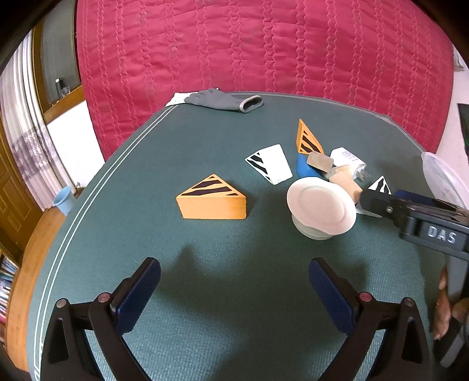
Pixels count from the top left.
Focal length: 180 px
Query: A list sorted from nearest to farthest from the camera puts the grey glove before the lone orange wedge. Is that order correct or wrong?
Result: wrong
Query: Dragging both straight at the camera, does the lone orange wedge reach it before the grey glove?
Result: yes
